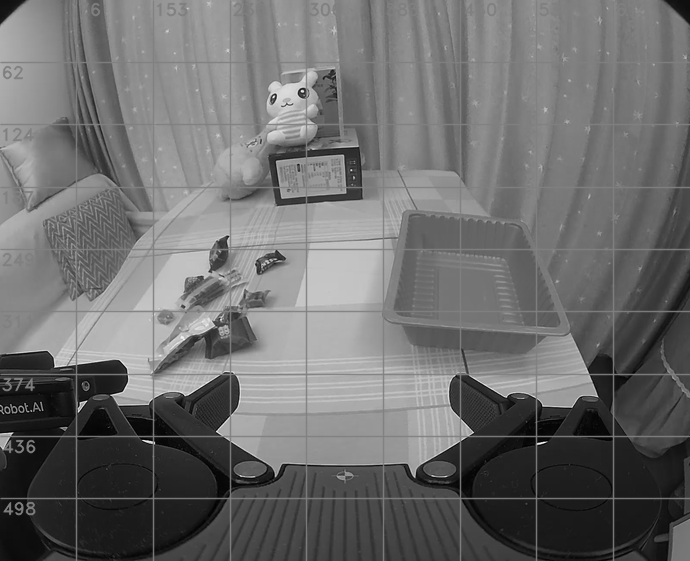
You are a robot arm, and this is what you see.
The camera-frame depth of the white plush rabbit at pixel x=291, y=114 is 25.8 in.
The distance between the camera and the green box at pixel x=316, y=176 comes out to 27.6 in.
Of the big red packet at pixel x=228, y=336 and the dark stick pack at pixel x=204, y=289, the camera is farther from the dark stick pack.
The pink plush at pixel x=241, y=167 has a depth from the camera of 29.0 in.
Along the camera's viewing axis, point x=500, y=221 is 19.5 in out.
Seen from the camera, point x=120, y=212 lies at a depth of 47.2 in.
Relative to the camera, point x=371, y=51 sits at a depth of 29.4 in.
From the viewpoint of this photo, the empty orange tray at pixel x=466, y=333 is 13.1 in away.
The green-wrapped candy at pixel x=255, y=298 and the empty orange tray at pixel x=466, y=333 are 11.5 in apart.
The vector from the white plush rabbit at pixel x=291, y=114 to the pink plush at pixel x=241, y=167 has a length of 7.2 in.
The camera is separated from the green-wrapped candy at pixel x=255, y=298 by 18.0 in.
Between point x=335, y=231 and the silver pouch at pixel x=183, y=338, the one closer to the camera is the silver pouch at pixel x=183, y=338.
